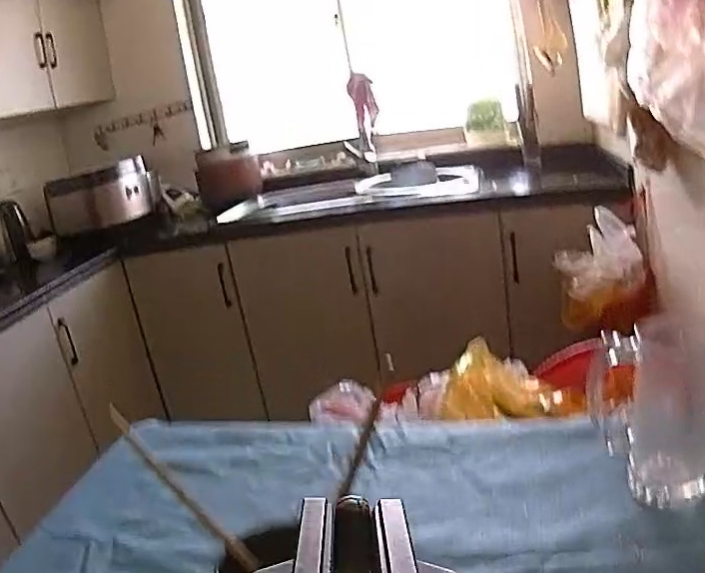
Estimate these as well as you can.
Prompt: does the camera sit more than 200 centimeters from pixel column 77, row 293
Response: No

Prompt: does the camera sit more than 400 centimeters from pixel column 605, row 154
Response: No

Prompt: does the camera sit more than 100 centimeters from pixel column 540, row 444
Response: No

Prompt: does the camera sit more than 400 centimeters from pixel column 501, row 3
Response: No

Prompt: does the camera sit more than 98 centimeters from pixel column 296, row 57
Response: Yes

